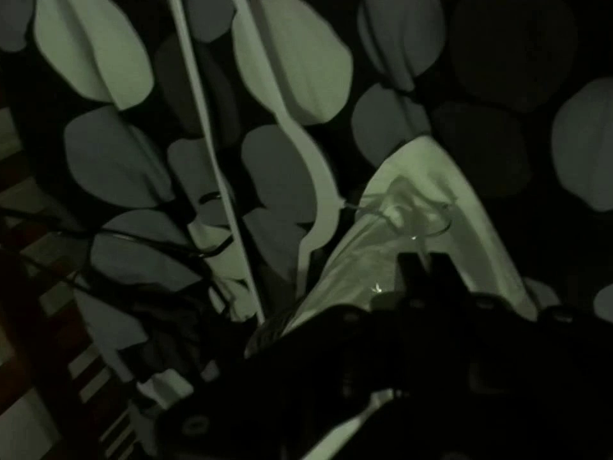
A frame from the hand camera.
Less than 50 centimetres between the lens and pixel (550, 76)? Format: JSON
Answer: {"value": true}
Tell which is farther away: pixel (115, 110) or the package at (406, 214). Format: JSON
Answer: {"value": "pixel (115, 110)"}
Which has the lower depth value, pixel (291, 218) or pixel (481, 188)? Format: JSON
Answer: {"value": "pixel (481, 188)"}
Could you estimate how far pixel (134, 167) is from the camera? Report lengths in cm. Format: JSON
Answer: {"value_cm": 47.6}
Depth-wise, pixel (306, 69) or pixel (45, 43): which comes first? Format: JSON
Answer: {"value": "pixel (306, 69)"}
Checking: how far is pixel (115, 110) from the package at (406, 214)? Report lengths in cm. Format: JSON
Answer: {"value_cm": 29.7}
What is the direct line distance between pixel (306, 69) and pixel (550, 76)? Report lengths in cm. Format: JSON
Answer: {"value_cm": 15.9}
